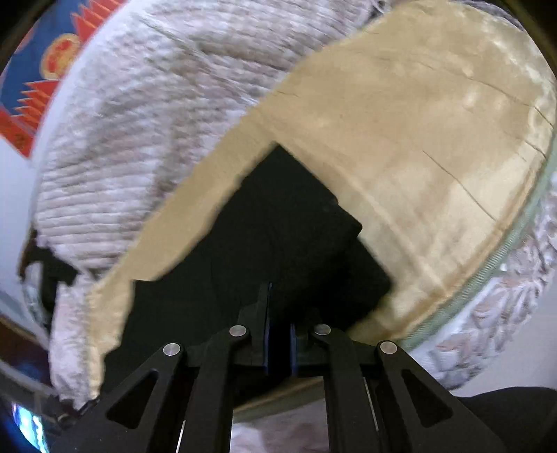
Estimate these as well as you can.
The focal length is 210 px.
- the spot at pixel 196,195 distance to camera: 360 millimeters
- the spot at pixel 137,255 depth value: 447 millimeters
- the spot at pixel 120,275 range from camera: 478 millimeters
- the spot at pixel 106,336 vs the spot at pixel 460,247 nearer: the spot at pixel 460,247
- d(the spot at pixel 363,272, the spot at pixel 196,195): 322 millimeters
- Euclidean the spot at pixel 106,336–the spot at pixel 120,275: 181 millimeters
- 3D distance between the spot at pixel 137,255 and the spot at pixel 460,247: 576 millimeters
